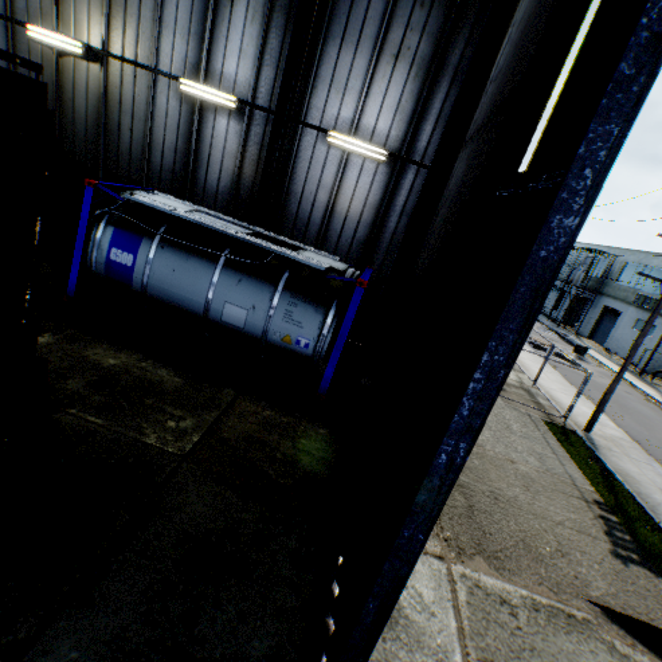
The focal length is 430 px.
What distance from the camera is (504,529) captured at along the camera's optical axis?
7.93m

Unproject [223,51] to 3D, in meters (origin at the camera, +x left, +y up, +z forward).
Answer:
(2.84, 7.37, 11.10)

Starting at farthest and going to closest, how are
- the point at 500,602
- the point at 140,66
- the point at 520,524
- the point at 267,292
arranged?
the point at 140,66 > the point at 267,292 > the point at 520,524 > the point at 500,602

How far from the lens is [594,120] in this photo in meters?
2.41

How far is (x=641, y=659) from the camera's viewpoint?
6.38m

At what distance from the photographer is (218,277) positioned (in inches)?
393

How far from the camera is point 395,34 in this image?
10202mm

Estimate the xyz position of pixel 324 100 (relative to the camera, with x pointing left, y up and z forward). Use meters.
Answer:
(0.19, 6.12, 11.16)

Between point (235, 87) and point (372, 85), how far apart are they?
3.72 meters

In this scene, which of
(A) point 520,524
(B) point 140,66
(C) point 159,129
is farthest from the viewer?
(C) point 159,129

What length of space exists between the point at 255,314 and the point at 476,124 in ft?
19.6

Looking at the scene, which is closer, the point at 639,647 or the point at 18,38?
the point at 639,647

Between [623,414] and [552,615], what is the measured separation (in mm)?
19254

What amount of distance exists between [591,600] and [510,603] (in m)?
1.72

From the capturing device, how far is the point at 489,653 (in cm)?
542

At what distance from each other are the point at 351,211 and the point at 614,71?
10282 millimetres

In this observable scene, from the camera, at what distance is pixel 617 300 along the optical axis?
43.3 meters

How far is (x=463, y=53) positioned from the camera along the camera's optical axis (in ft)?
33.2

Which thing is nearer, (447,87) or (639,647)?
(639,647)

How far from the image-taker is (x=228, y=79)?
1139cm

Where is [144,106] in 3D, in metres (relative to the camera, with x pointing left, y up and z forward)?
(5.36, 6.46, 12.14)

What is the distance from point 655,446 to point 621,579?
13.7m

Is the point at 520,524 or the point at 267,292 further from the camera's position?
the point at 267,292
